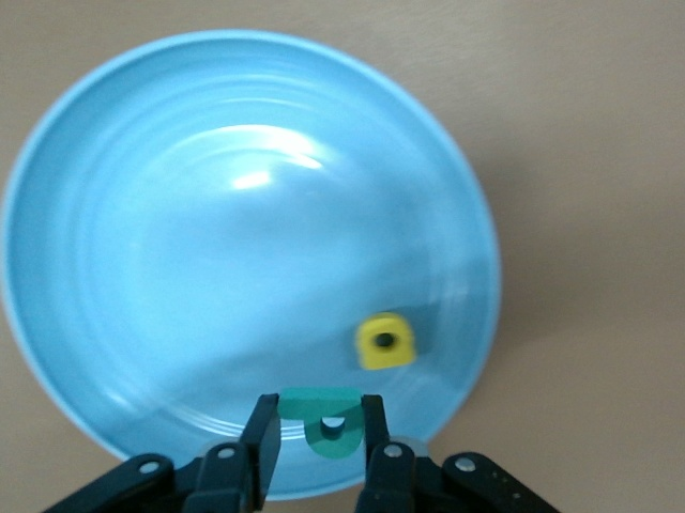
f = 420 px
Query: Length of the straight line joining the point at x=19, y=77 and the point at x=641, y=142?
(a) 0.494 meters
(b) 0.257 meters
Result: b
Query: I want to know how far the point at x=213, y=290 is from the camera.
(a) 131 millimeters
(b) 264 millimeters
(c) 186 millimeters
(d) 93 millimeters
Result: c
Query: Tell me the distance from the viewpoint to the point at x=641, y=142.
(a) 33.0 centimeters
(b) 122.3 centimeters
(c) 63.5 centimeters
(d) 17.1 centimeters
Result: d
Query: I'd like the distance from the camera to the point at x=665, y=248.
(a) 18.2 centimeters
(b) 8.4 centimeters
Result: a
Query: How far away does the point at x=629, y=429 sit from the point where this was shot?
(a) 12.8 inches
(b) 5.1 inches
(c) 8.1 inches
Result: c
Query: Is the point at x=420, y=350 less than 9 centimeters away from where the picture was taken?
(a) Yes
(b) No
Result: b
